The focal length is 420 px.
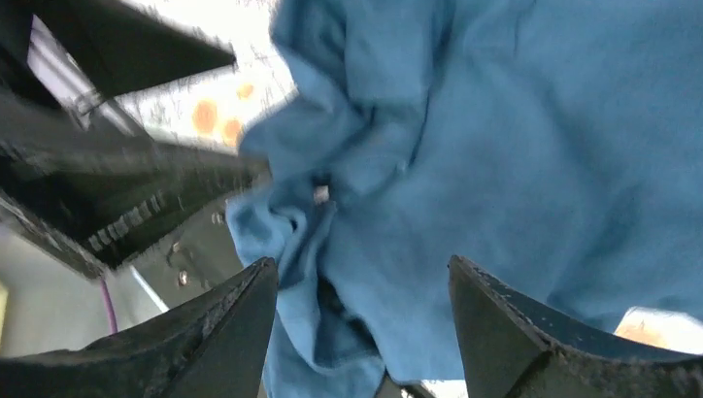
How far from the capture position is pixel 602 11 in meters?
0.254

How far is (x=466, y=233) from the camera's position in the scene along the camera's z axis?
28.6cm

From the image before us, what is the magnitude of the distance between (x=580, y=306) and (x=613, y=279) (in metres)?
0.025

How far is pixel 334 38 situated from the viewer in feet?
1.026

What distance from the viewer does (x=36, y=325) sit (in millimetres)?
565

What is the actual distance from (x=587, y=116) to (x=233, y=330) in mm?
247

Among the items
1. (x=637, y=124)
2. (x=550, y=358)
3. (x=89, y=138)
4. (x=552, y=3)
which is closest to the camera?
(x=550, y=358)

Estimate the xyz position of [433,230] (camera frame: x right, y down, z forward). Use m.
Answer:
(0.058, 0.022, 0.294)

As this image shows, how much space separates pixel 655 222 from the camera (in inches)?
9.23

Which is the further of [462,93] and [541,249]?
[462,93]

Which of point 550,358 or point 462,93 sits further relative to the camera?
point 462,93

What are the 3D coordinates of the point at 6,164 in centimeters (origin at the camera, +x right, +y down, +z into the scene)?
(-10.7, -1.1, 13.3)

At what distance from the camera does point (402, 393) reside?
12.13 inches

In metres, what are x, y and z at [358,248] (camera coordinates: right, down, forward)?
(0.005, 0.035, 0.298)

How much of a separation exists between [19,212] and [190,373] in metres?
0.104

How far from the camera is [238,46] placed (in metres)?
0.401

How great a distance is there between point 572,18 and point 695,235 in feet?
0.486

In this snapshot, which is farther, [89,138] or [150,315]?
[150,315]

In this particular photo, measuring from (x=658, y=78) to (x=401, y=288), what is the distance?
0.199 meters

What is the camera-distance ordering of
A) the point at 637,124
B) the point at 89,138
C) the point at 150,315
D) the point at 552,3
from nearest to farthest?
1. the point at 89,138
2. the point at 637,124
3. the point at 552,3
4. the point at 150,315

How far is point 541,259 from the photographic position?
26.4 centimetres

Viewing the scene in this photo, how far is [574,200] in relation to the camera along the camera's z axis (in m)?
0.257

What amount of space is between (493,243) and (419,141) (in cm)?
9.0
